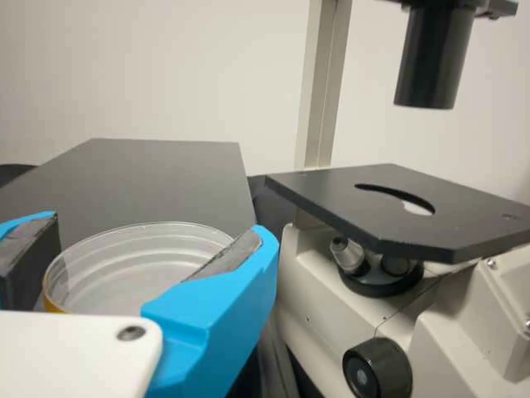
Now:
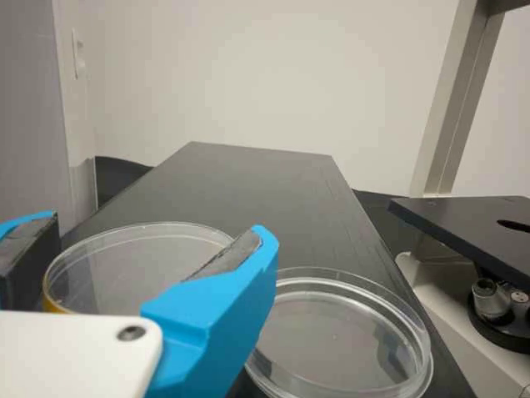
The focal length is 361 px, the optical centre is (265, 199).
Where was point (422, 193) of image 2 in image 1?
[303, 168]
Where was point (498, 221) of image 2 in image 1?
[355, 185]
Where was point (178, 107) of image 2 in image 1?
[89, 104]
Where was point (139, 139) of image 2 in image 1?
[50, 141]
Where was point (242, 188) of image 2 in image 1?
[131, 178]
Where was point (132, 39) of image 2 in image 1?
[29, 36]
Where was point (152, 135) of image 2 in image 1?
[63, 136]
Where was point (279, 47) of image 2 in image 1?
[187, 38]
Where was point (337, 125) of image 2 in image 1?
[254, 113]
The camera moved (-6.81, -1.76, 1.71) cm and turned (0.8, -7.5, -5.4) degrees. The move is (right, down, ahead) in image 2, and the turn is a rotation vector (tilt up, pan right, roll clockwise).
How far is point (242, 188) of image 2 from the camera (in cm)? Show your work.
Same point in image 1: (131, 178)
Lens distortion: small
With the camera's turn undone = (131, 178) rotated by (-0.8, 7.5, 5.4) degrees = (185, 174)
Shift in x = 185 - 242 = -57 px
Pixels from centre = 185 - 265 = -80 px
Depth = (focal length · move right - pixels from centre · move ahead) / shift = (361 · (-6.81) - (-80) · 1.71) / (-57) = (-2458.41 - (-136.8)) / (-57) = -2321.61 / (-57) = 40.7 cm
